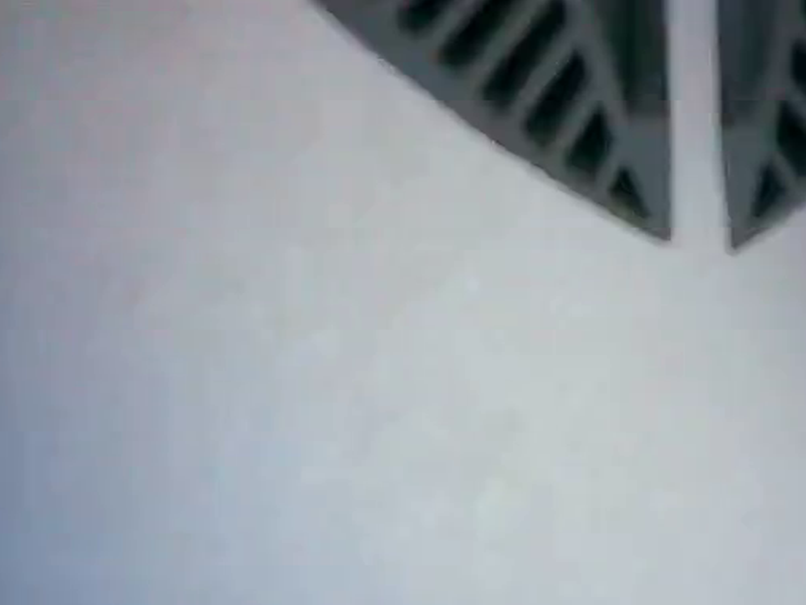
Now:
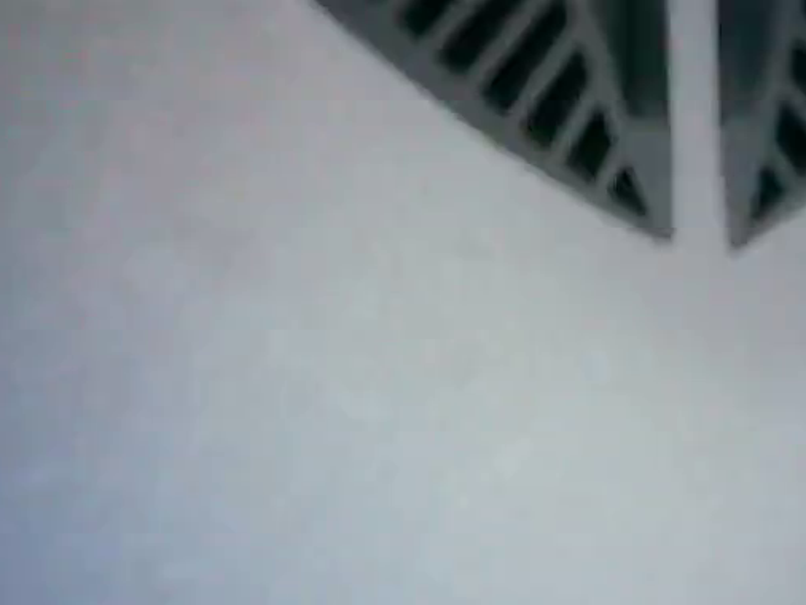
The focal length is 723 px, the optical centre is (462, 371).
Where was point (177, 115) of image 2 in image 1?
[139, 423]
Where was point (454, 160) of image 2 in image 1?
[323, 384]
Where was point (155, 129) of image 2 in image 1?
[127, 437]
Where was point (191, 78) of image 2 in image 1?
[142, 396]
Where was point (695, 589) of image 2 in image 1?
out of view
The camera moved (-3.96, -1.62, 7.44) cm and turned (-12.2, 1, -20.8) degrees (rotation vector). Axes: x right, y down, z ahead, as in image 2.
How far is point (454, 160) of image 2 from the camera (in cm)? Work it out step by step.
Match in image 1: (323, 384)
Lens distortion: small
With the camera's turn undone = (323, 384) rotated by (12.2, -1, 20.8) degrees = (339, 177)
Parallax in x = 339 - 454 = -115 px
Pixels from centre = 339 - 462 = -123 px
Depth = (focal length · move right - pixels from centre · move ahead) / parallax = (723 · (-3.96) - (-123) · 7.44) / (-115) = (-2863.08 - (-915.12)) / (-115) = -1947.96 / (-115) = 16.9 cm
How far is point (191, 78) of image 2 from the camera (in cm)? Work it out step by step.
Match in image 1: (142, 396)
Lens distortion: small
With the camera's turn undone = (142, 396) rotated by (12.2, -1, 20.8) degrees = (157, 120)
Parallax in y = 120 - 78 = 42 px
Pixels from centre = 120 - 371 = -251 px
Depth = (focal length · move down - pixels from centre · move ahead) / parallax = (723 · (-1.62) - (-251) · 7.44) / 42 = (-1171.26 - (-1867.44)) / 42 = 696.18 / 42 = 16.6 cm
